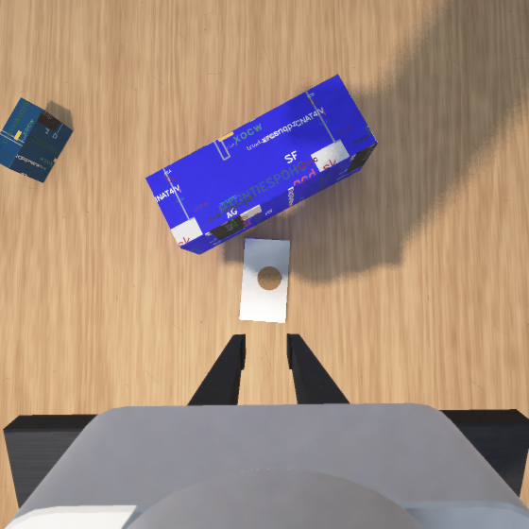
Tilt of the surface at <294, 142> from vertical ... 90 deg
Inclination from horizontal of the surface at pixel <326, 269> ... 0 deg
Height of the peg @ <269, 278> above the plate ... 0.7 cm
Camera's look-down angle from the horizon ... 85 deg
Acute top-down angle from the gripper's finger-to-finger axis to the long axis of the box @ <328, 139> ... 27 deg
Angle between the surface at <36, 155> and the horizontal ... 90 deg
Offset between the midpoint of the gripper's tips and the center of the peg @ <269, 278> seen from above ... 3.4 cm
